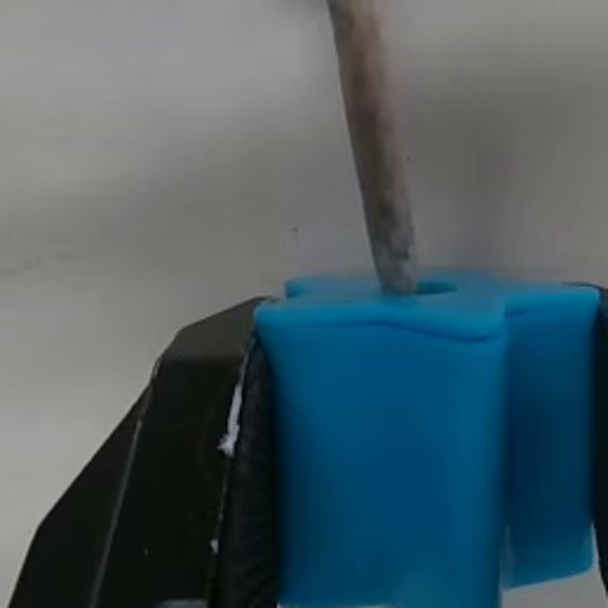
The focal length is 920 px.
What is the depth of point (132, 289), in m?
0.10
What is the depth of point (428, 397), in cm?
7.9
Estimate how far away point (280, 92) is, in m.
0.10
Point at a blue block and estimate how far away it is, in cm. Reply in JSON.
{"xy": [433, 414], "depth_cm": 7.9}
